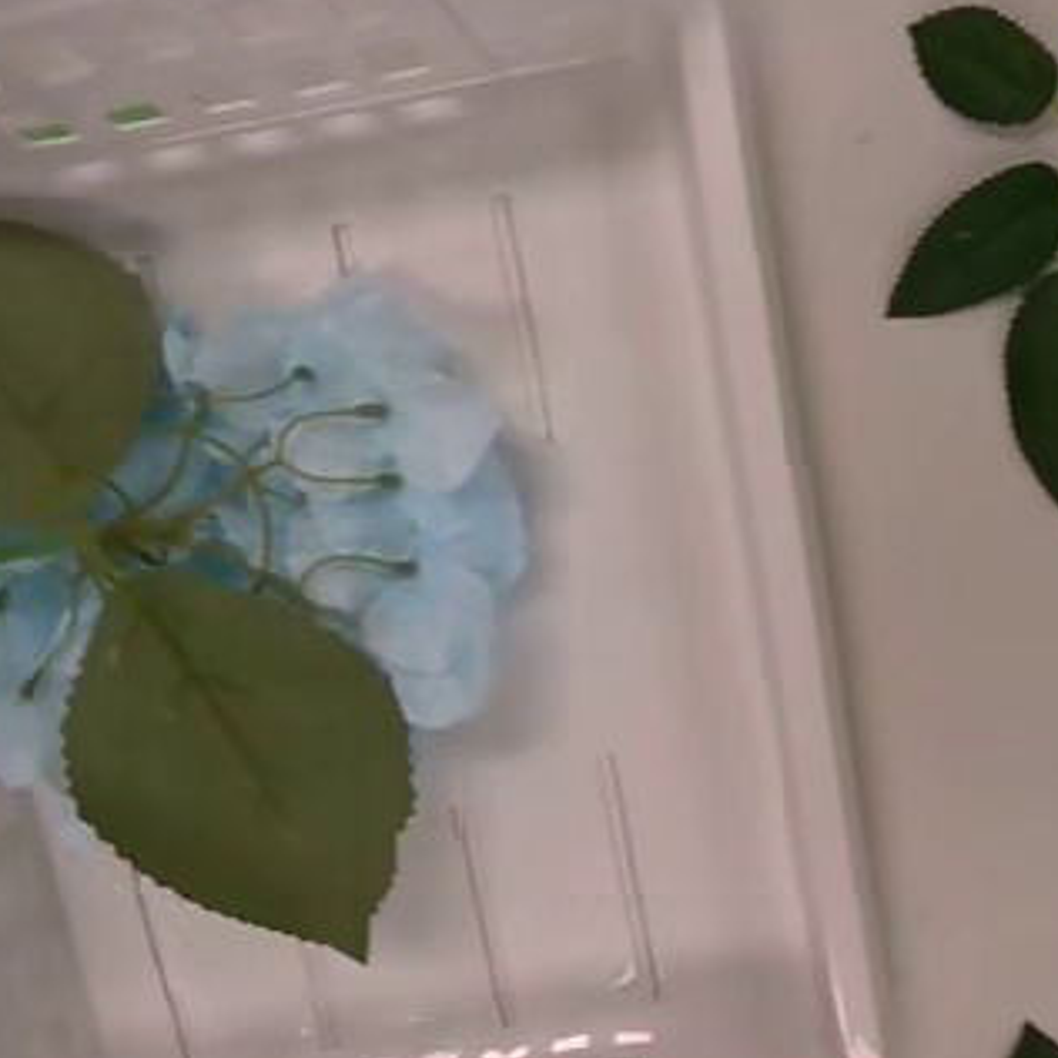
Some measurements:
Question: Not the length, the width: how wide is the leaf near (246, 758) in metres? Reply in plain English.
Answer: Best guess: 0.091 meters.

